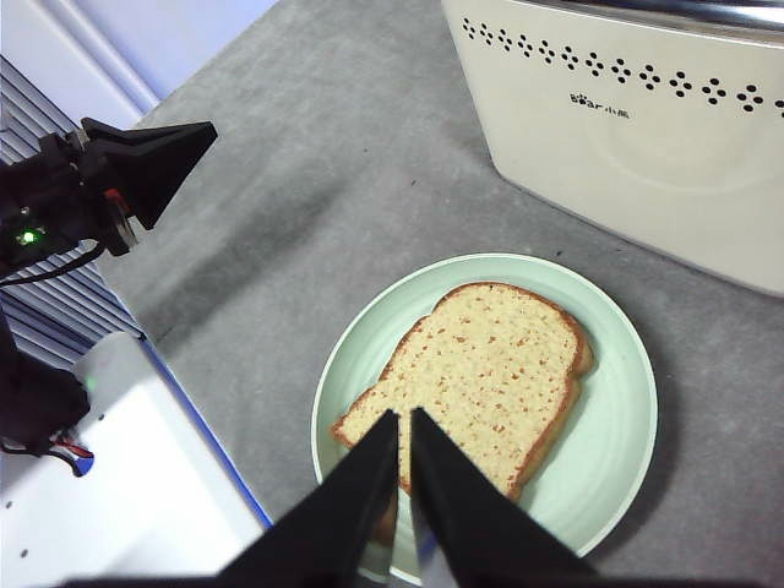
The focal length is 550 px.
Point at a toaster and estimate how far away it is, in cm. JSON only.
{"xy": [632, 113], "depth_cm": 25.6}
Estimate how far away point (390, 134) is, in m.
0.51
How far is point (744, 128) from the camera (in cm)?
22.1
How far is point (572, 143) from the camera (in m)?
0.31
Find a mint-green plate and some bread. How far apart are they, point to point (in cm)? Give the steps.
Mint-green plate: pixel (583, 489), depth: about 29.1 cm
Bread: pixel (494, 361), depth: about 32.4 cm
Difference in the image plane: about 7.5 cm
Depth difference = 32.4 - 29.1 = 3.3 cm
Straight-line distance = sqrt(difference in the image plane^2 + depth difference^2) = sqrt(7.5^2 + 3.3^2) = 8.2 cm
